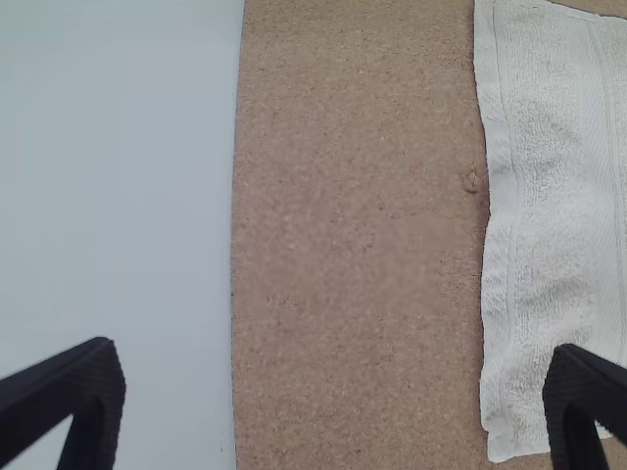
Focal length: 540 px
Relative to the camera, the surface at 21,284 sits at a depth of 25 cm.
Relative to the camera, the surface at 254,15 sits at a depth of 28 cm.
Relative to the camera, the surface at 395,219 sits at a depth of 26 cm.
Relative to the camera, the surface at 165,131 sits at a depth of 27 cm.
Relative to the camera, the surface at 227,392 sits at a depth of 25 cm.
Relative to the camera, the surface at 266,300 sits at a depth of 25 cm.
